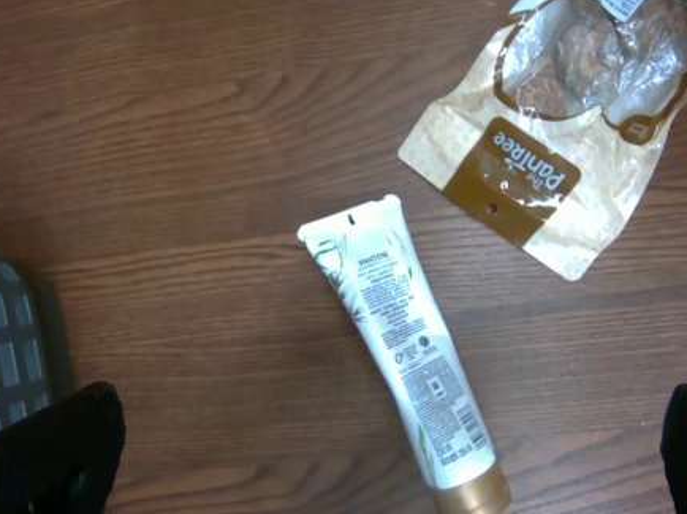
> How far must you still advance to be level with the tube? Use centimetres.
23.5 cm
> How far to the left or right of where the gripper is pointing is the packet at pixel [535, 144]? Use centimetres.
10.3 cm right
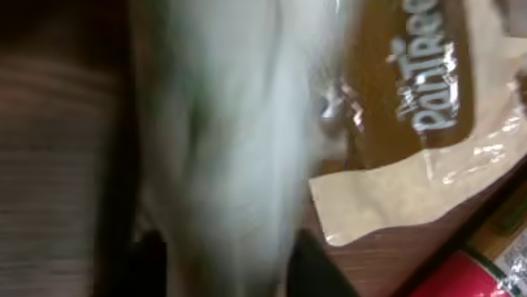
> How far must you still advance to be level with the packet at pixel [526, 284]? Use centimetres.
7.2 cm
> How far to the left or right of where the gripper is pointing is the packet at pixel [526, 284]? Use centimetres.
14.8 cm right
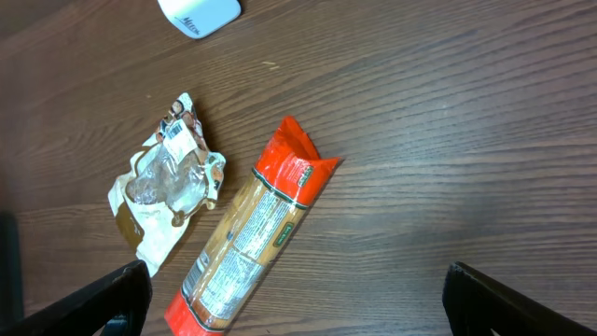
> How far must you still advance to be level with the packet at pixel [171, 183]? Use centimetres.
28.1 cm
> How far to the left or right of where the gripper is pointing is the packet at pixel [171, 183]? Use centimetres.
16.6 cm left
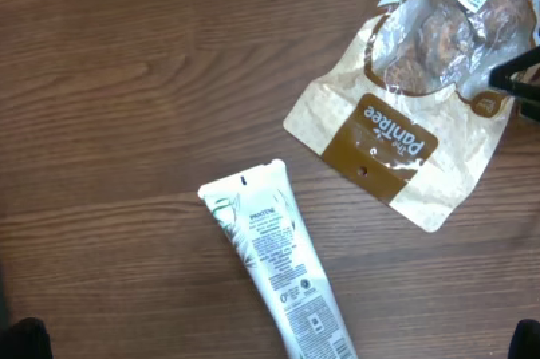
> How far must you still advance to be level with the packet at pixel [399, 117]? Use centimetres.
27.4 cm
> How far to the left or right of where the gripper is pointing is the packet at pixel [399, 117]? Use centimetres.
10.3 cm right
